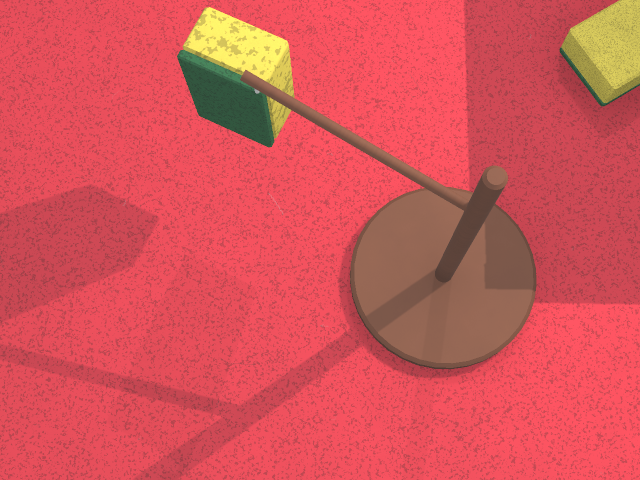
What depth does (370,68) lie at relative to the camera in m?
0.722

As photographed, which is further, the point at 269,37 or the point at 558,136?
the point at 558,136

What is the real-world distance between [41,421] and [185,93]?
0.279m

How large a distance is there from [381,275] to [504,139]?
153 millimetres

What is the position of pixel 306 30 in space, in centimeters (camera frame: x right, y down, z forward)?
(-1.1, -17.4, 73.2)

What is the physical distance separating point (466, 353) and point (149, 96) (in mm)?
325

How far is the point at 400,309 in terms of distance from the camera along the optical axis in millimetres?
654

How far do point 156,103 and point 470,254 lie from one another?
27.9cm

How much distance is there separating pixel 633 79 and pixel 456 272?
0.205 metres

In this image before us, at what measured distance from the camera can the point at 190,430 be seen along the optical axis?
646 mm

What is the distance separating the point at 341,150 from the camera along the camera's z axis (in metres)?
0.704

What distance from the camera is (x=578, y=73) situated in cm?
71.4

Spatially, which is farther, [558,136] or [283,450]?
[558,136]

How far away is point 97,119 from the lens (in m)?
0.713

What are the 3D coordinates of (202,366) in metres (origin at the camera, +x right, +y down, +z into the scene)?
(-0.088, 0.094, 0.659)

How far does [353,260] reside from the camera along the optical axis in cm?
66.6

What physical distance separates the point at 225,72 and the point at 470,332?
0.273 meters

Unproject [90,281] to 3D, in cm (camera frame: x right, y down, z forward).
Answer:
(-17.6, 3.2, 67.7)

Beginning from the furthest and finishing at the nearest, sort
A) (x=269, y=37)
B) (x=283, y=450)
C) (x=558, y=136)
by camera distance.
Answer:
(x=558, y=136) > (x=283, y=450) > (x=269, y=37)

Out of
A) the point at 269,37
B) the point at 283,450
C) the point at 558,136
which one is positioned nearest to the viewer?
the point at 269,37

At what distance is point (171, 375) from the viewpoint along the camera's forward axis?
65.7 centimetres

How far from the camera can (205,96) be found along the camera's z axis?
0.549 meters
